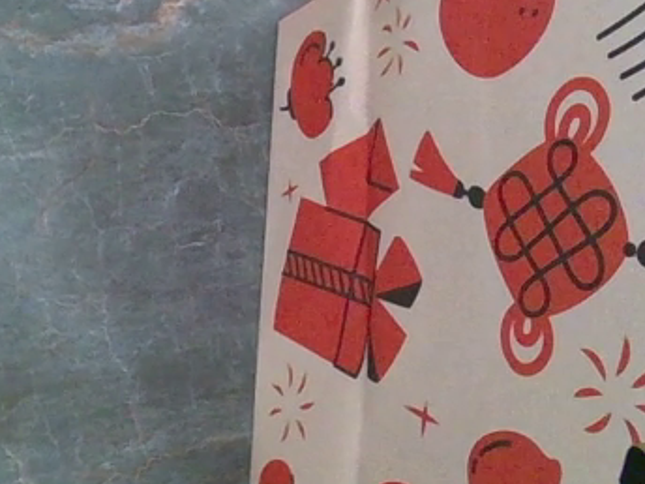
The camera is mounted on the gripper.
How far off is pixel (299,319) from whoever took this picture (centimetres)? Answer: 24.5 centimetres
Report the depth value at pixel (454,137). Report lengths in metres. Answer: 0.191 metres
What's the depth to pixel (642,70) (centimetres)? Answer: 14.7 centimetres
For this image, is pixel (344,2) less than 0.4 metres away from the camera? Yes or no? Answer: Yes
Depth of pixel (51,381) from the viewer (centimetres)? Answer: 22.0 centimetres
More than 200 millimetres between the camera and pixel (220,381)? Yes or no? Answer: Yes
